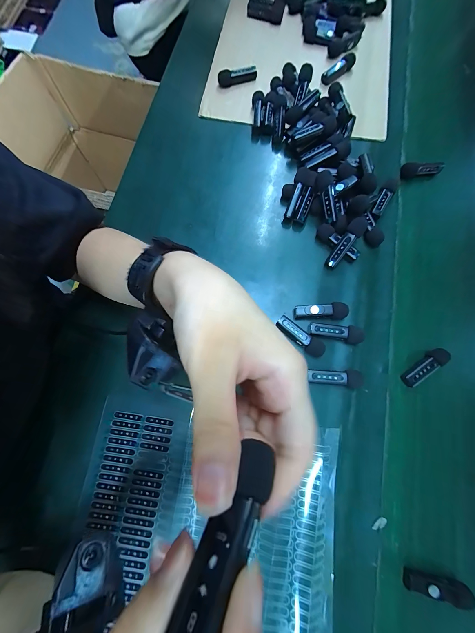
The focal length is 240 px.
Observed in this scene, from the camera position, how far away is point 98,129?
67.3 cm

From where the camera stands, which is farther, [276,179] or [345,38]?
[345,38]

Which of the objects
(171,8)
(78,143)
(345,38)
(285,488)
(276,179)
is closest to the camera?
(285,488)

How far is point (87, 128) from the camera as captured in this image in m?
0.68

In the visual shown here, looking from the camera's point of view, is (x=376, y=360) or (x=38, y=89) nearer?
(x=376, y=360)

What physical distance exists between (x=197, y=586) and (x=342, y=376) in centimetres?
24.2

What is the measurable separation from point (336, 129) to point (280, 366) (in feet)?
1.29

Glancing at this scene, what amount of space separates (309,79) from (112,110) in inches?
20.32

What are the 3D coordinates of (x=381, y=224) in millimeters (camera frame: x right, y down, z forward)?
(198, -126, 331)

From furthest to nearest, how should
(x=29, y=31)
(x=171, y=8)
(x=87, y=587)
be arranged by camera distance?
(x=29, y=31), (x=171, y=8), (x=87, y=587)

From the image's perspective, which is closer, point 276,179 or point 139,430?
point 139,430

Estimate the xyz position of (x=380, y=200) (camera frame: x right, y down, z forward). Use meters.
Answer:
(0.195, -0.159, 0.329)

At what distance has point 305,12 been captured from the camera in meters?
0.44

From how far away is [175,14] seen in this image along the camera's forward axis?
586 millimetres

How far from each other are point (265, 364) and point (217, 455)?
0.131 ft

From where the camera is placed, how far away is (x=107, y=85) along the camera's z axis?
21.30 inches

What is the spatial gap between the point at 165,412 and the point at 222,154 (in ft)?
1.26

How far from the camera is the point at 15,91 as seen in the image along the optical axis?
0.60 m

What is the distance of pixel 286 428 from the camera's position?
10.6 cm

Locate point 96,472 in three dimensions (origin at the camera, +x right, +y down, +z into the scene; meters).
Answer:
(-0.153, 0.169, 0.261)

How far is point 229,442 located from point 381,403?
0.903 ft

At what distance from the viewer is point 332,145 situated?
1.111 ft

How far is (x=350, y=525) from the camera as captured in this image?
0.25 meters
